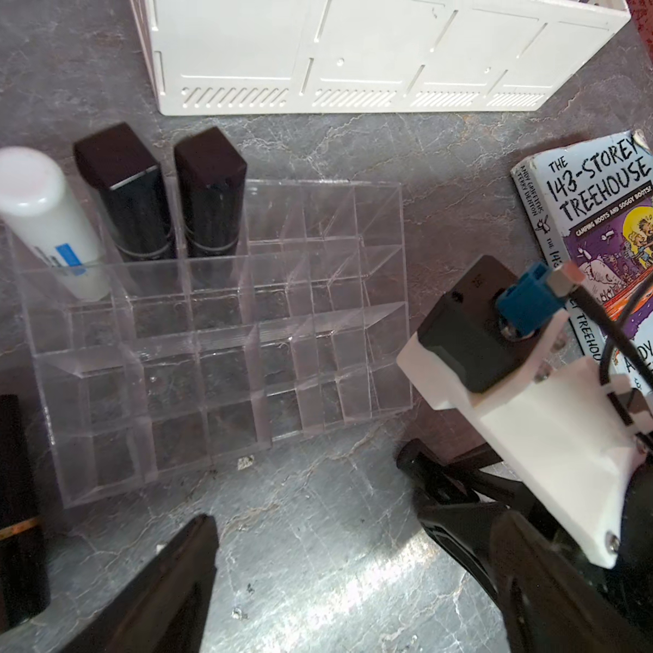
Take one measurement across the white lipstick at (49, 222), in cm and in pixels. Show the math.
True size ~ 2.0 cm
Edges: (24, 244), (77, 199)
Size in the image = sqrt((77 - 24)**2 + (244 - 199)**2) = 70 px
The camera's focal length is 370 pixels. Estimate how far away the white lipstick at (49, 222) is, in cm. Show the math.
Depth = focal length * true size / size in the image = 370 * 2.0 / 70 = 10.6 cm
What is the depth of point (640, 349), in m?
0.29
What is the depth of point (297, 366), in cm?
20.6
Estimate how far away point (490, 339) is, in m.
0.12
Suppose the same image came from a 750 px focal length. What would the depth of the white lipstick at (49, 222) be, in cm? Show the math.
Depth = focal length * true size / size in the image = 750 * 2.0 / 70 = 21.4 cm
